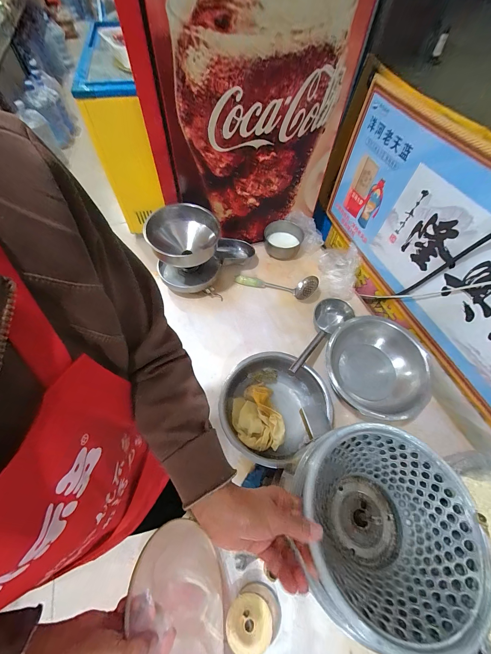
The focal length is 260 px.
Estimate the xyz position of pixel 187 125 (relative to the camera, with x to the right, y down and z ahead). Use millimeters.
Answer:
(-178, -617, 792)

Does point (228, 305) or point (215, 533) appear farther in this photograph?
point (228, 305)

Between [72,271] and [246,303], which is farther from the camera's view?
[246,303]

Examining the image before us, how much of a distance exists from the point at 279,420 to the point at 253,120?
3.080ft

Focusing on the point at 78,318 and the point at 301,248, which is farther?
the point at 301,248

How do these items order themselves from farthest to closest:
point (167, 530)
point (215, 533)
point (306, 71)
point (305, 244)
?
point (305, 244) > point (306, 71) > point (167, 530) > point (215, 533)

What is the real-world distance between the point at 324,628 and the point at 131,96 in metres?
1.98

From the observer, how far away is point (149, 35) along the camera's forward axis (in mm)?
642

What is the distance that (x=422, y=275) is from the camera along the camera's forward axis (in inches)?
33.00

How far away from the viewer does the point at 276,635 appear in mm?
570

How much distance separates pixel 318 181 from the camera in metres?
1.06

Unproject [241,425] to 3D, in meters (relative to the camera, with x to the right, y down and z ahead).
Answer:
(-0.013, 0.295, 0.774)

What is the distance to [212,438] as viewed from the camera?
31.1cm

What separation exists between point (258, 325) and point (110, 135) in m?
1.32

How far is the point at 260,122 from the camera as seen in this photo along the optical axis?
2.712 ft

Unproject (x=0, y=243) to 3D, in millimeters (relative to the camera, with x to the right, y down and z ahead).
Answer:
(-152, -51, 161)

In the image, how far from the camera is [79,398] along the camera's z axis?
22.2 centimetres

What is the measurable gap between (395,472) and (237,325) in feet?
2.25

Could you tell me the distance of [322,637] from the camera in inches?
22.47

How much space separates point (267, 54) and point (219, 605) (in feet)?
4.06

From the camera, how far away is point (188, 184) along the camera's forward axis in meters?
0.99

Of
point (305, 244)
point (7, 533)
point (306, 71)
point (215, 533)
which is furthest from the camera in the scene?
point (305, 244)

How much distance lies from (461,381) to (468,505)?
1.998 feet
